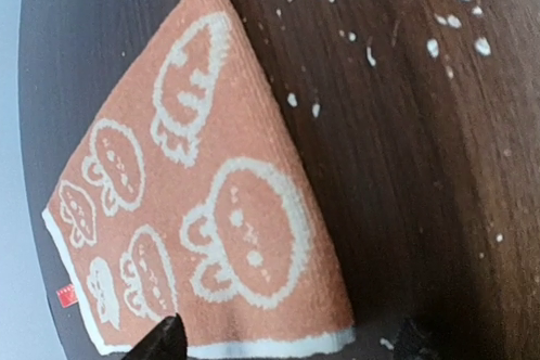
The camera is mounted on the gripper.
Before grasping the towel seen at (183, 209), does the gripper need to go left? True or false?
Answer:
True
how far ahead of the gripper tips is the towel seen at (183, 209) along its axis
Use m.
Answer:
0.053 m ahead.
